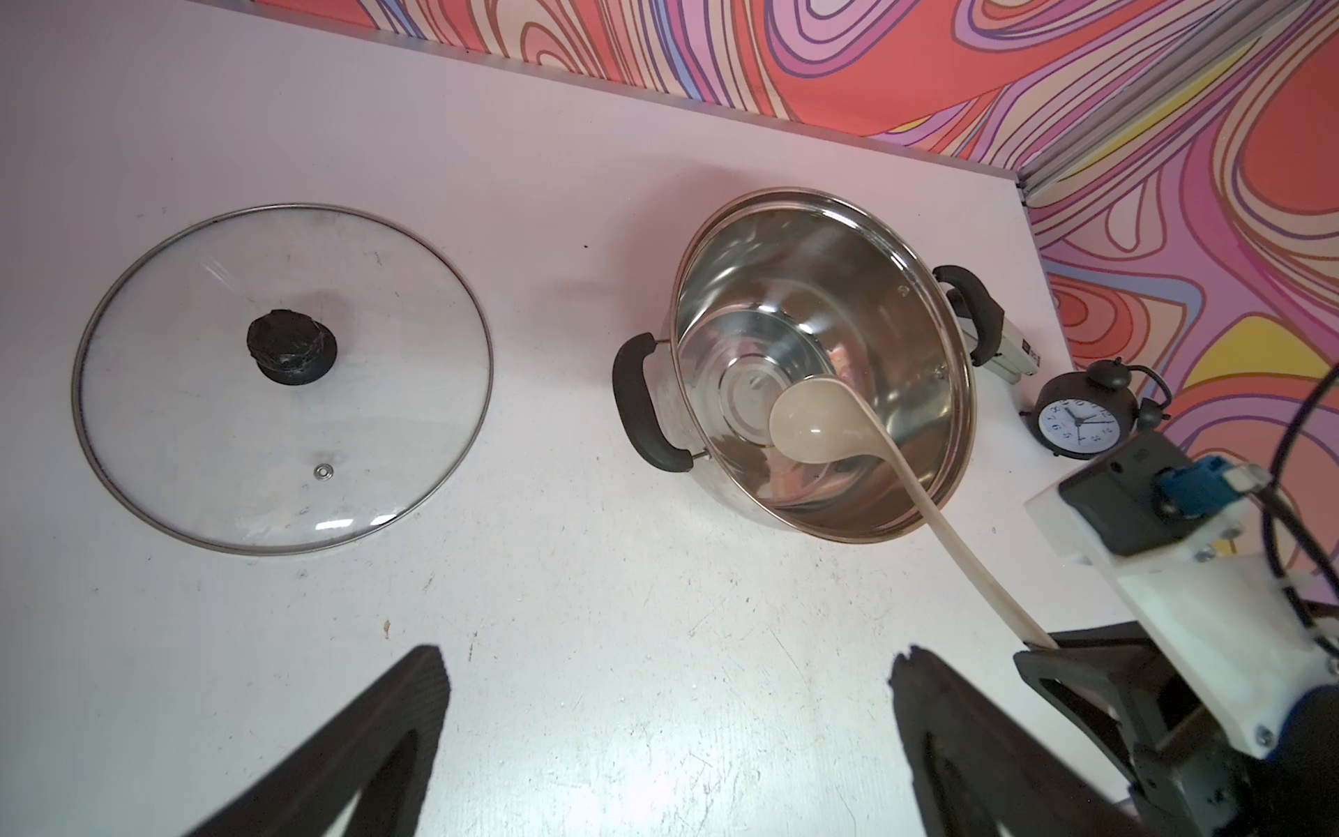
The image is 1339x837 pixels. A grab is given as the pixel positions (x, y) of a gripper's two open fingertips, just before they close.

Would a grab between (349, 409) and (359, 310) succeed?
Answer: No

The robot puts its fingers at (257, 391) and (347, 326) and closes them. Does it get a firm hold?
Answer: Yes

